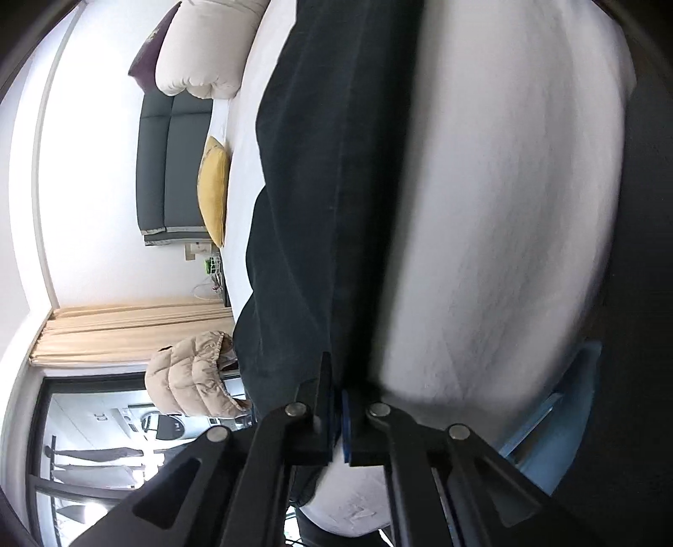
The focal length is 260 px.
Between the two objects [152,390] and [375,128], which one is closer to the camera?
[375,128]

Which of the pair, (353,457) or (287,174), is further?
(287,174)

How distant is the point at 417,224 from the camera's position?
95 millimetres

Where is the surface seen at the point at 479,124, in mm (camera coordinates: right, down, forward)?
(49, -58, 64)

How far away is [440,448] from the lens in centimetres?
6.2

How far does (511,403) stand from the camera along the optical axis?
6.7cm

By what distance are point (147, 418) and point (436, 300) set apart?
2811 mm

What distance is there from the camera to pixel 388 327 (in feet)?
0.370

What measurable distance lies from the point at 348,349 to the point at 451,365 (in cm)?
4.7

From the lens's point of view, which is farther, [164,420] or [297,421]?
[164,420]

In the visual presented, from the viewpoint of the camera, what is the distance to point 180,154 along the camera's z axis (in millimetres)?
1478

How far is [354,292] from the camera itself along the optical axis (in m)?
0.110

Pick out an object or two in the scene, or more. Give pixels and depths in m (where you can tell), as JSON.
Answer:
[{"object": "puffy beige jacket", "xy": [189, 379], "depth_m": 1.260}, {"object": "yellow cushion", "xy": [215, 189], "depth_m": 0.905}, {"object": "beige pillow", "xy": [202, 46]}, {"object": "grey headboard", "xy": [168, 168], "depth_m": 1.493}]

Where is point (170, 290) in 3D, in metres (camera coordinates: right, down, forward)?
(-1.530, -0.027, 2.006)

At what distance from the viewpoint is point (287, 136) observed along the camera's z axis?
0.428 feet

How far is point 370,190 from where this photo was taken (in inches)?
3.85

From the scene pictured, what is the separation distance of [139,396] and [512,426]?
238.8 cm

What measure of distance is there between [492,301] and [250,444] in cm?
8.9
